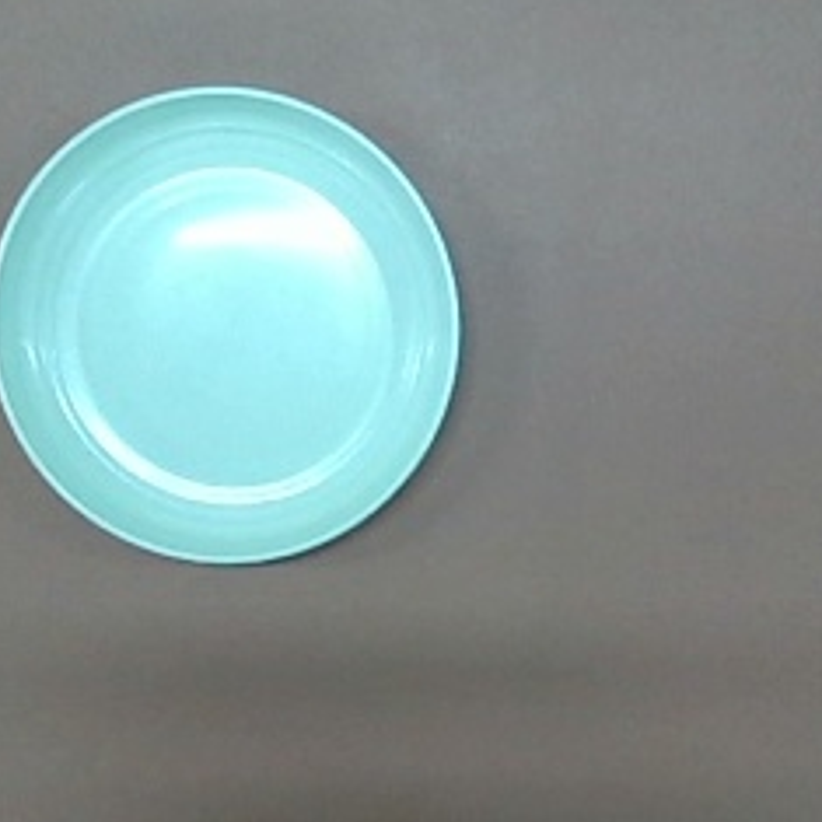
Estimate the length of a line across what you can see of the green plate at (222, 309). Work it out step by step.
Actual span: about 19.7 cm
Edge pixels: (222, 89), (222, 561)
Apparent span = 561 - 89 = 472 px
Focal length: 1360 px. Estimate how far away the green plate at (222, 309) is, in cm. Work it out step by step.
Depth = focal length * actual span / apparent span = 1360 * 19.7 / 472 = 56.8 cm
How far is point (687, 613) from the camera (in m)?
0.603
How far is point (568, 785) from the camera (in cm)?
61.2
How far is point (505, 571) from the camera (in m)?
0.601
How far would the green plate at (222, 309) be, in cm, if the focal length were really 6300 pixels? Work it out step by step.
Depth = focal length * actual span / apparent span = 6300 * 19.7 / 472 = 262.9 cm
